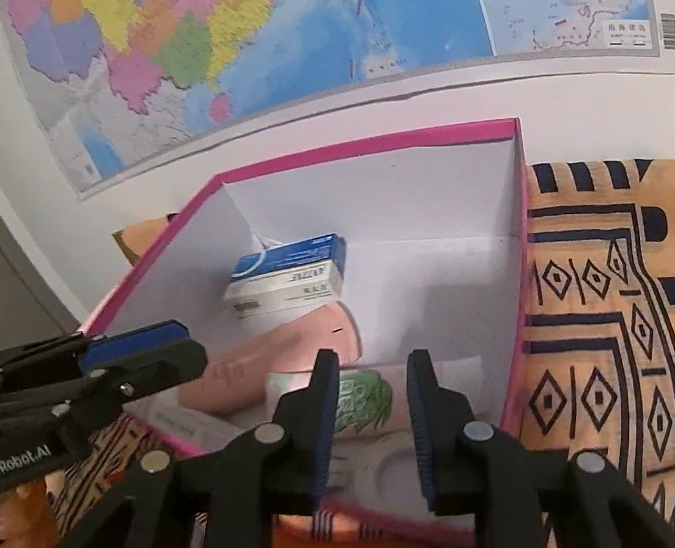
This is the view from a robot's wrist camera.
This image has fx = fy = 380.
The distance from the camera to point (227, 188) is 375 millimeters.
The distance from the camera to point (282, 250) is 359 millimeters.
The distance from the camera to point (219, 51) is 312 millimeters.
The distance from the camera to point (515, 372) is 107 millimeters.
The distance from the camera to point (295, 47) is 284 millimeters.
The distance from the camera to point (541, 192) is 255 millimeters.
